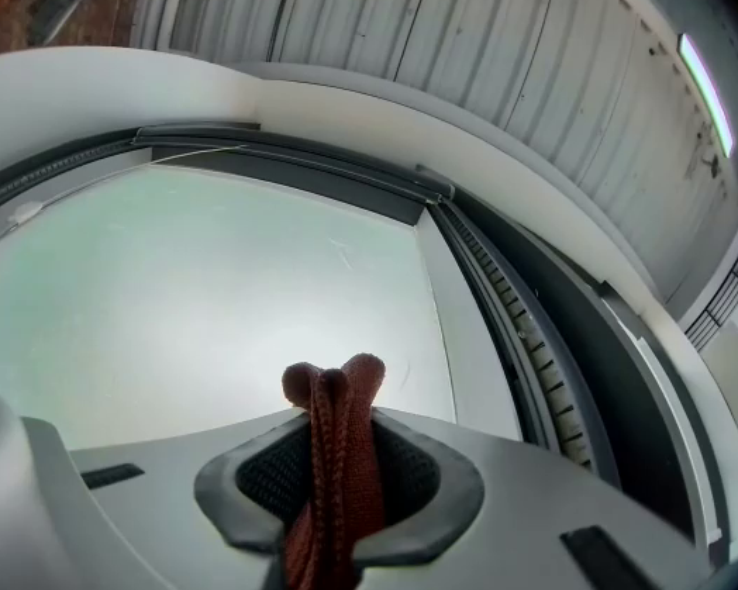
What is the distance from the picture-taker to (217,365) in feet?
0.39

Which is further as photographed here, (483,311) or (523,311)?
(483,311)

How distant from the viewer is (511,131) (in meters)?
1.03

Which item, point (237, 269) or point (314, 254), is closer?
point (237, 269)

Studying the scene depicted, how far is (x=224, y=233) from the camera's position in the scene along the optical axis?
0.23 metres

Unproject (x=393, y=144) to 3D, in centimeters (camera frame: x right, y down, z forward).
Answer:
(13.9, -76.6, 95.9)

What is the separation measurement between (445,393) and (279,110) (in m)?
1.38

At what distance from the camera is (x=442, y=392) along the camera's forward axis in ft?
0.55

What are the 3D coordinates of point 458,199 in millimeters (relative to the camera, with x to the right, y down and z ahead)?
(175, -185, 383)

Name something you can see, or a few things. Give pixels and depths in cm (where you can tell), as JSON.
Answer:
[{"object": "glass", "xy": [193, 313]}, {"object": "cloth", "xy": [335, 432], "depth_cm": 7.7}]

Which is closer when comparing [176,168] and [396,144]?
[176,168]

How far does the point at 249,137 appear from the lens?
0.34 meters

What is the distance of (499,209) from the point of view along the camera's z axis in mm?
1085

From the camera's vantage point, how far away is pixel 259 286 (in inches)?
7.40

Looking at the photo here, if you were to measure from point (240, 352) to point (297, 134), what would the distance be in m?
1.24

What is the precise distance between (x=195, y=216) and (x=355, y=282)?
25.7cm

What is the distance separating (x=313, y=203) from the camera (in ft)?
1.29

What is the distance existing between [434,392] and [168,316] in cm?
23.0
